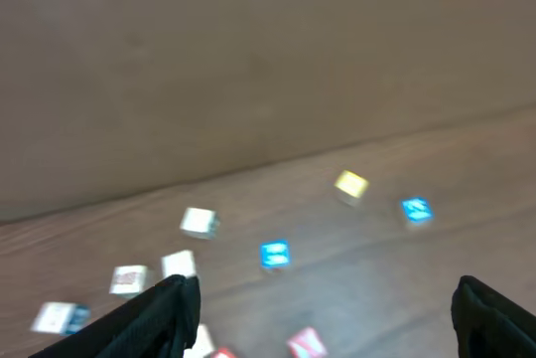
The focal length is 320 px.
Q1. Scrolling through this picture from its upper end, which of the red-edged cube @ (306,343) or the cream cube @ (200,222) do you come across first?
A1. The cream cube.

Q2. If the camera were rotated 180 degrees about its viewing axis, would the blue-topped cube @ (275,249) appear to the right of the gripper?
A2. Yes.

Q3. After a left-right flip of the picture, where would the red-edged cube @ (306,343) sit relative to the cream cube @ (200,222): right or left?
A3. Left.

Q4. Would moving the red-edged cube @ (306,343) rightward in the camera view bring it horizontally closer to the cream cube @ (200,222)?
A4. No.

